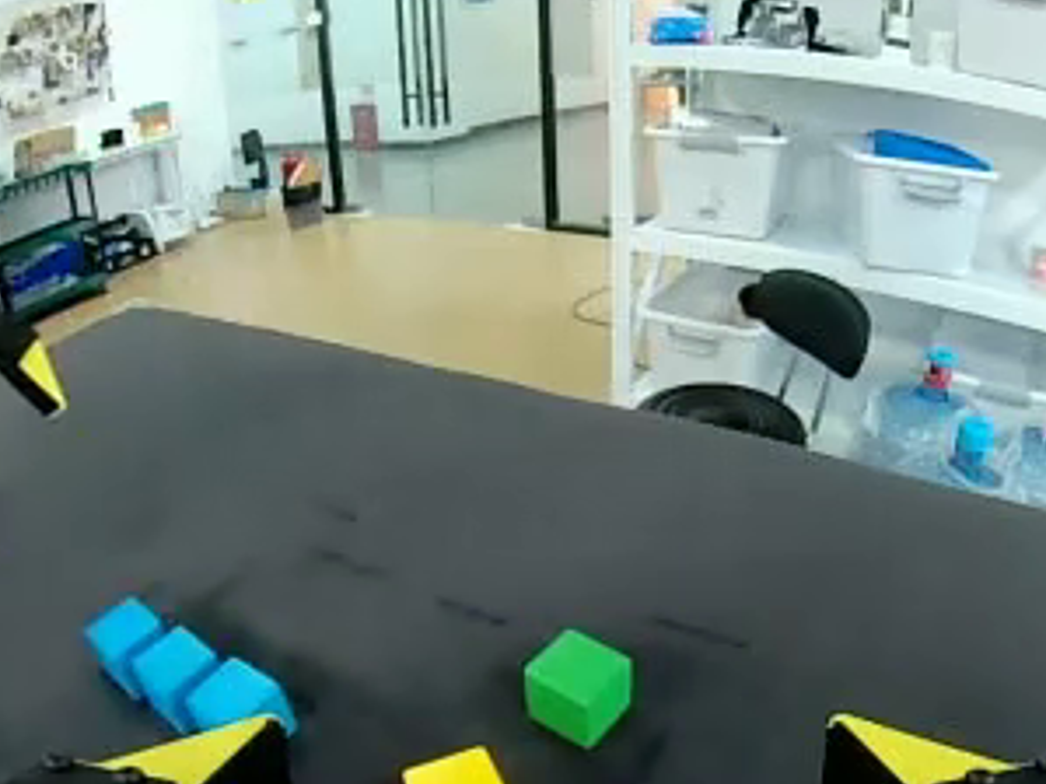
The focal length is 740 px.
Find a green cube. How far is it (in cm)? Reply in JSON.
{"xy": [578, 677], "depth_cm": 26.9}
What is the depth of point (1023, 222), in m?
1.480
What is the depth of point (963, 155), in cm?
124.2
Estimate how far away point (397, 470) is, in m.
0.445
